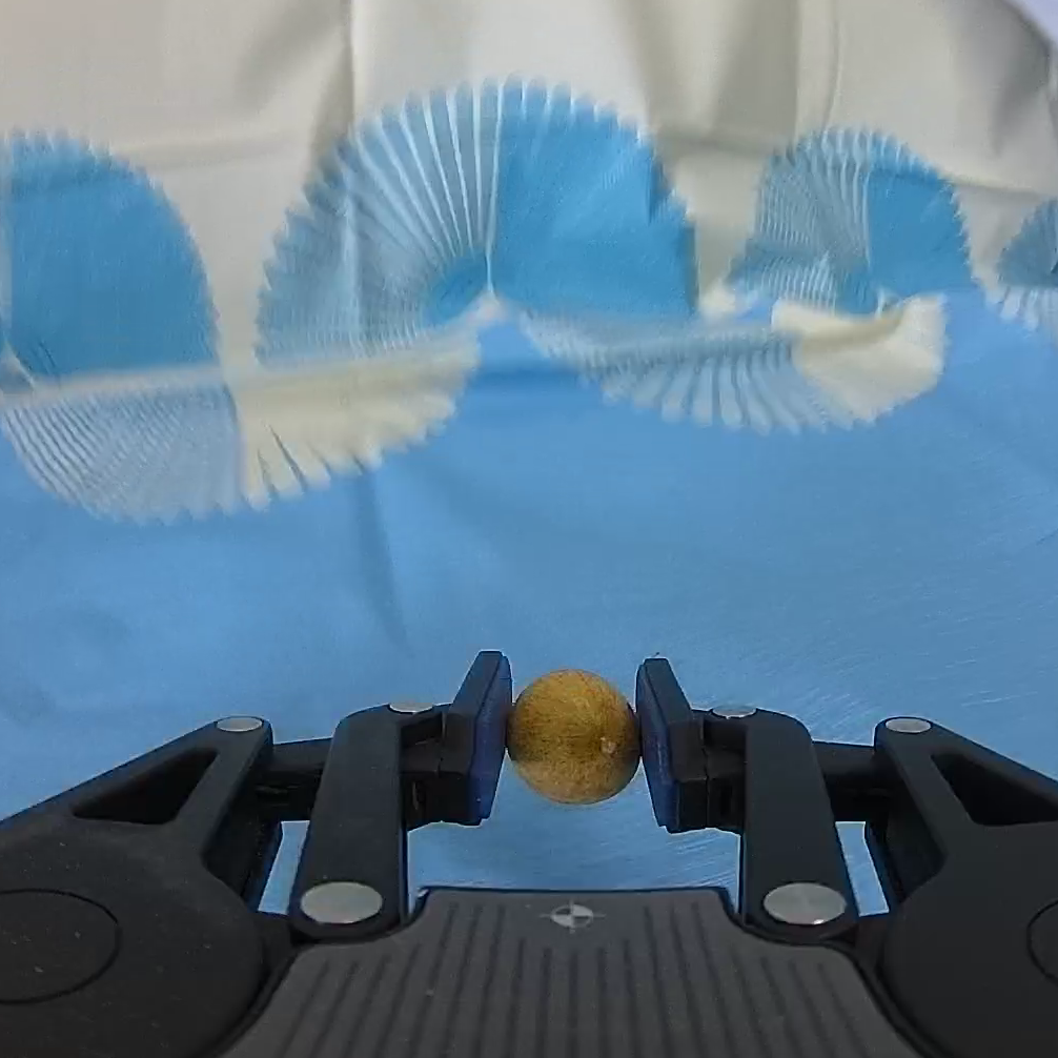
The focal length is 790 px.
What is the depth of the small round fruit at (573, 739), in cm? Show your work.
True size ≈ 2.3 cm
Endpoints: (573, 670), (573, 805)
Size in the image = 805 − 670 = 135 px
Depth = focal length × true size ÷ size in the image = 790 × 2.3 ÷ 135 = 13.5 cm
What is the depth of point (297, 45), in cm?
37.9
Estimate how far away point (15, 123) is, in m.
0.33
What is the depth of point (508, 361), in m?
0.41
